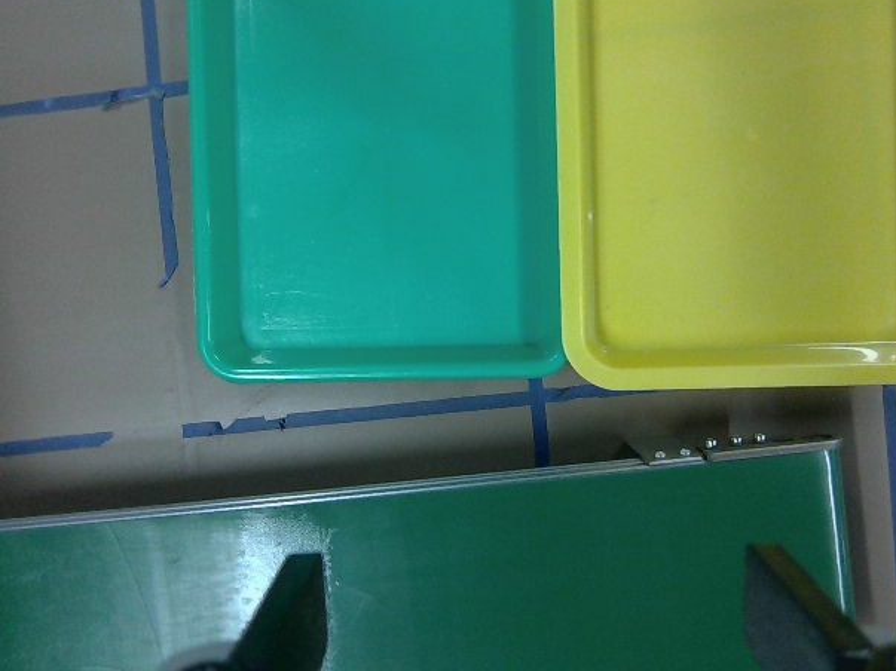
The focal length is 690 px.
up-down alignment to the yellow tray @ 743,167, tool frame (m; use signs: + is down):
-0.122
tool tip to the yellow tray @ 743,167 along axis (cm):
31.8
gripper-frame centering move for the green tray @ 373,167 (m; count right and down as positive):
[-0.085, -0.123]
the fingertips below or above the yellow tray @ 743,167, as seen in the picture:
below
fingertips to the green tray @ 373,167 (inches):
14.1
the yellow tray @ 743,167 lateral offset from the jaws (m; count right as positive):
+0.164
